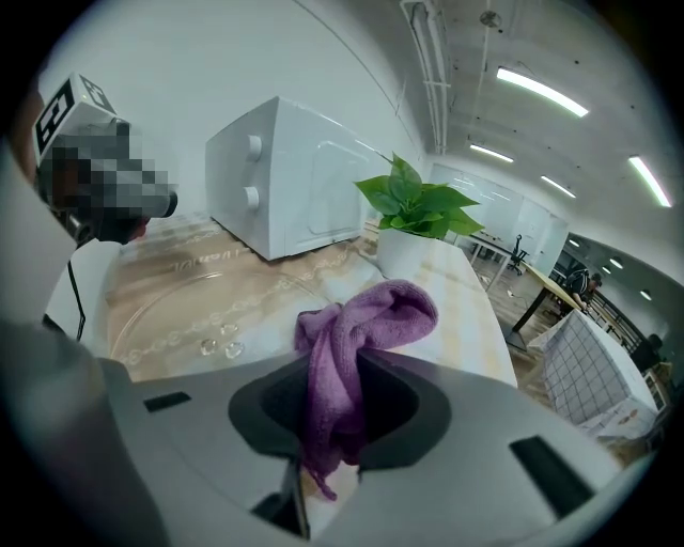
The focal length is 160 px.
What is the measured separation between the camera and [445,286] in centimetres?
31.1

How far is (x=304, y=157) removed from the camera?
0.687 feet

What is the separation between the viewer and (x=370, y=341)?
0.099 m

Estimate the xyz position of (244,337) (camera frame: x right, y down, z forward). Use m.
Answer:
(-0.098, 0.067, 0.142)

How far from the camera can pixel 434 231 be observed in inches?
8.72

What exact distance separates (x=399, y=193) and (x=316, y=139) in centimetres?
15.5

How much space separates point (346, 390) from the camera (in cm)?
7.9

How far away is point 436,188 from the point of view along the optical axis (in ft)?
0.694

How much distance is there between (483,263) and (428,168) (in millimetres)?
3284

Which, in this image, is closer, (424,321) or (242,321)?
(424,321)

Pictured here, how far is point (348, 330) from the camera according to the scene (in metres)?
0.095

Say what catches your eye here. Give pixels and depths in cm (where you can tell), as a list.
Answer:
- cloth [363, 326]: 9.9 cm
- plate [172, 316]

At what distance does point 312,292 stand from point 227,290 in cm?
12.0

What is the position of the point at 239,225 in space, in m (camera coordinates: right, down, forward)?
(-0.205, -0.091, 0.291)

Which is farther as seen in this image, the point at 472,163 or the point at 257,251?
the point at 472,163

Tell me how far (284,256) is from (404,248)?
0.716 feet

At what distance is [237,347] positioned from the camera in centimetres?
13.0

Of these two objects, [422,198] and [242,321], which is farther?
[422,198]
